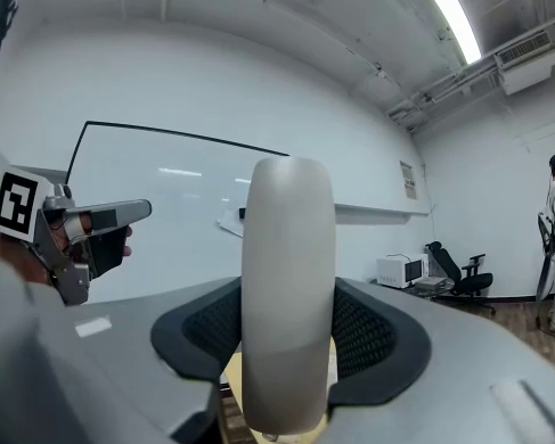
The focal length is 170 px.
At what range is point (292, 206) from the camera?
8.3 centimetres

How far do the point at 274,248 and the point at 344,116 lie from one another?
2.060 meters

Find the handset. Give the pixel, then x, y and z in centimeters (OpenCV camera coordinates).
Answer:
(290, 289), at (0.6, 3.2, 8.0)

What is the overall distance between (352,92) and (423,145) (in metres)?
1.758

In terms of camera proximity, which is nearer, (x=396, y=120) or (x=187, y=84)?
(x=187, y=84)

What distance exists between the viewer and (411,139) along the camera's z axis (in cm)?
236.8

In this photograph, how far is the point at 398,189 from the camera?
1850 millimetres

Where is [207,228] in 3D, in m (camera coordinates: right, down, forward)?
(-0.335, 0.034, 0.814)

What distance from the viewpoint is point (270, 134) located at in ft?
3.813

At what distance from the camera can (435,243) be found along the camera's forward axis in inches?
81.62

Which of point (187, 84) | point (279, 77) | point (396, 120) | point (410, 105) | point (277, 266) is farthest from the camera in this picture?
point (396, 120)

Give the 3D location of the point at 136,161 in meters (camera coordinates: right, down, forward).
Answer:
(-0.708, -0.278, 0.700)

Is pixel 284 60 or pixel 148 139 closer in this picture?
pixel 148 139

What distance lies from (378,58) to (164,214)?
2800mm

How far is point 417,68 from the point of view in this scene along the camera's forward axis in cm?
134.8

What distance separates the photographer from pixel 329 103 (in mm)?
1529

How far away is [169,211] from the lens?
751 millimetres

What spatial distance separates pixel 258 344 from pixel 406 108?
3265 mm
